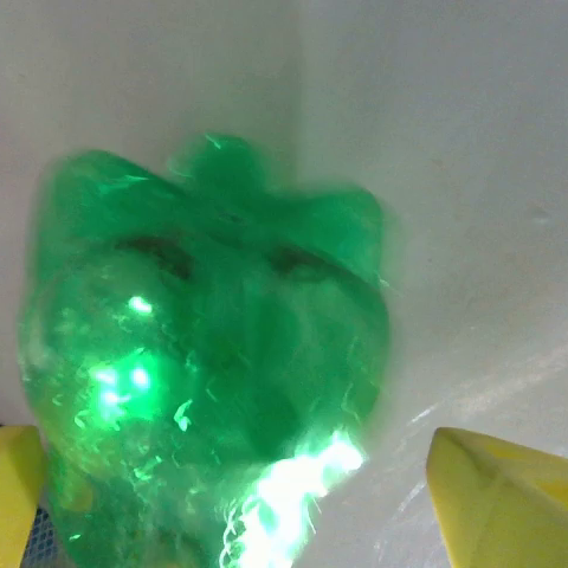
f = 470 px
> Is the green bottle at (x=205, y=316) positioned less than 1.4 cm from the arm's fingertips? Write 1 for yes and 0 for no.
0
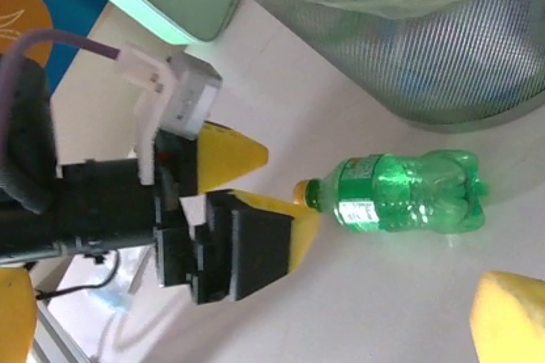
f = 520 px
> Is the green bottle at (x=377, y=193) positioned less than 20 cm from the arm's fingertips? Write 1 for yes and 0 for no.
0
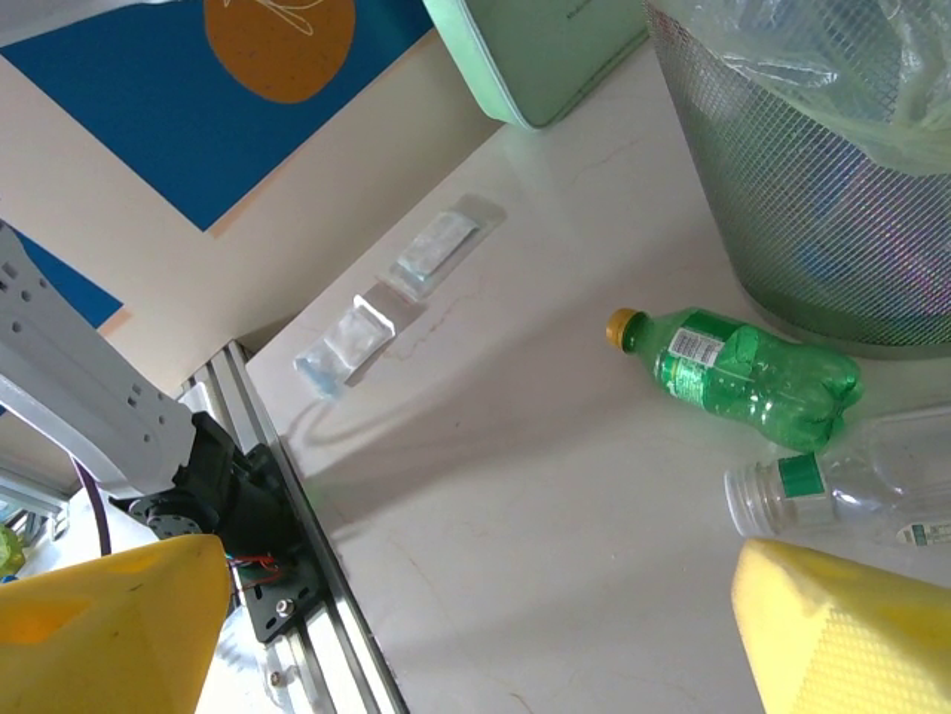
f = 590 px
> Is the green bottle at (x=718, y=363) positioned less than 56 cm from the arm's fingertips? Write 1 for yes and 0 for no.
1
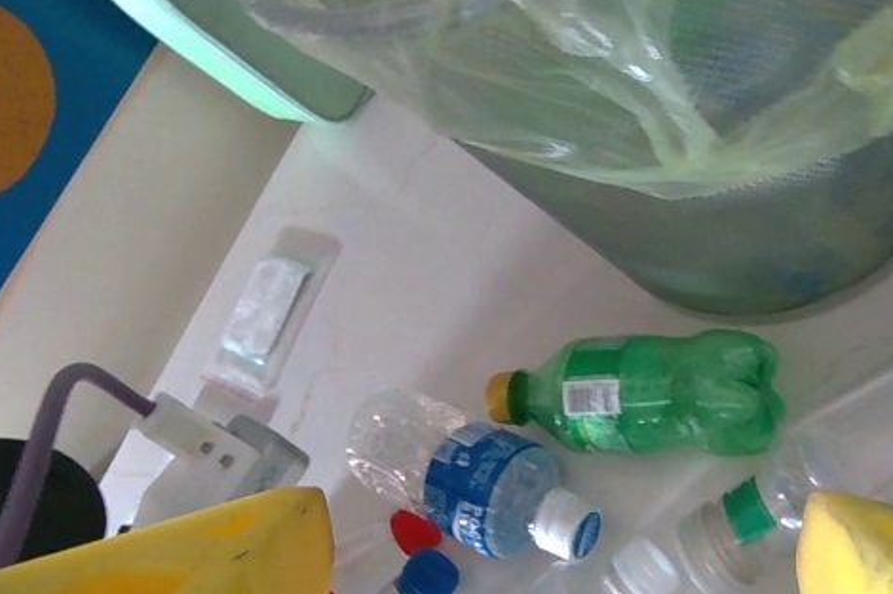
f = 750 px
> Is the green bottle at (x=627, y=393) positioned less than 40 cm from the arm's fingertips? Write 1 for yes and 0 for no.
1
